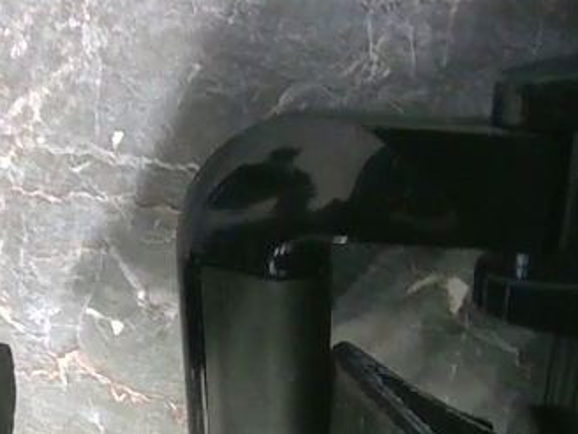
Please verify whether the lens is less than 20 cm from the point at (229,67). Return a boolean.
True
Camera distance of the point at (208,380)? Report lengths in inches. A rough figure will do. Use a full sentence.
The camera is separated from the point at (208,380) by 5 in.
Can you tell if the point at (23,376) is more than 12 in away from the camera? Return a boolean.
False
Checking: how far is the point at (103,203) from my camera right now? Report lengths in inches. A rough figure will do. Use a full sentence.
The distance from the camera to the point at (103,203) is 6 in.
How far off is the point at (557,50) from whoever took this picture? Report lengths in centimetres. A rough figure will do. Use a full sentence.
In camera coordinates, the point at (557,50) has a depth of 14 cm.
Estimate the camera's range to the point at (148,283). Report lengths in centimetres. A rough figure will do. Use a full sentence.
Along the camera's viewing axis, the point at (148,283) is 16 cm out.
